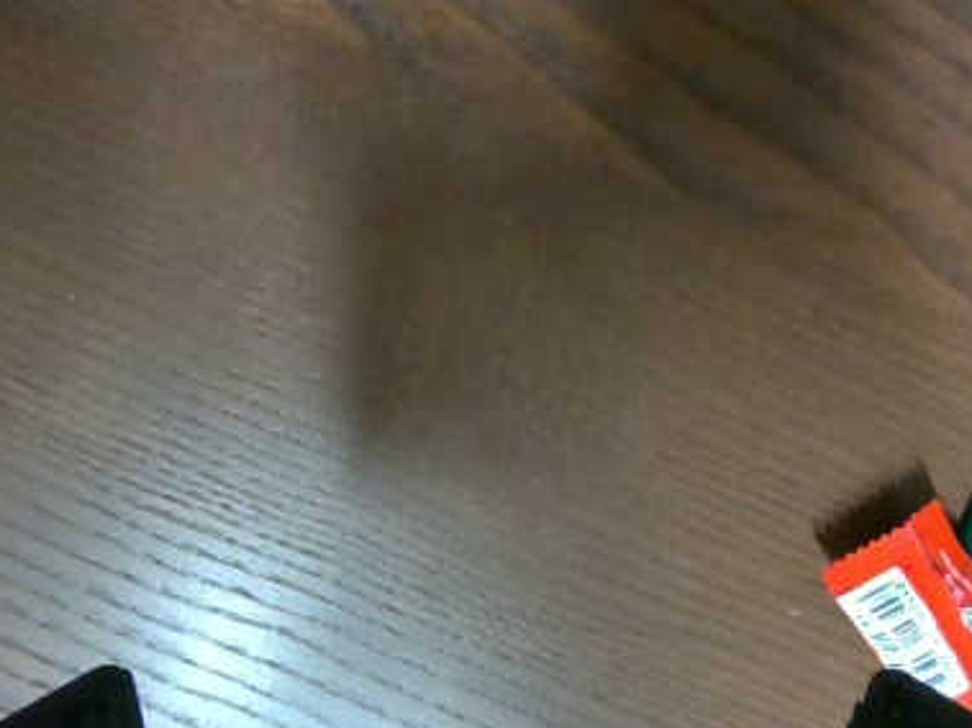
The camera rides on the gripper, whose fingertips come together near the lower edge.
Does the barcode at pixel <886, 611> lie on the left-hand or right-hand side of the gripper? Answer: right
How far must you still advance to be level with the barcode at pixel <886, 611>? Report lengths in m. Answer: 0.083 meters
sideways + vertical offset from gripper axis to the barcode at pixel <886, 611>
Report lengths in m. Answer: 0.092 meters right / 0.052 meters down
